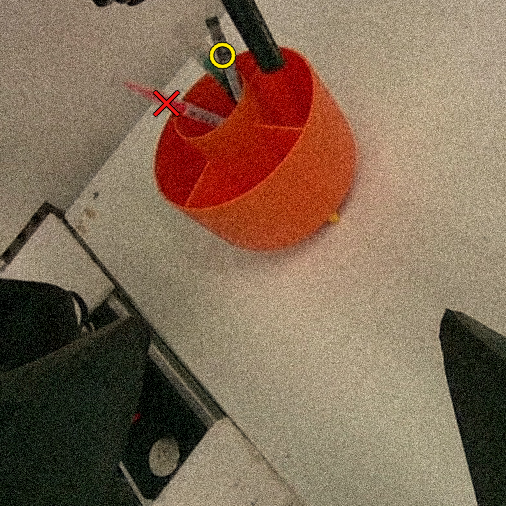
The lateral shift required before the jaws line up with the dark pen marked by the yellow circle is 5 cm left.
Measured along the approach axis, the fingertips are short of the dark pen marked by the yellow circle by 25 cm.
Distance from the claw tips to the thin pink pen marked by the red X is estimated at 27 cm.
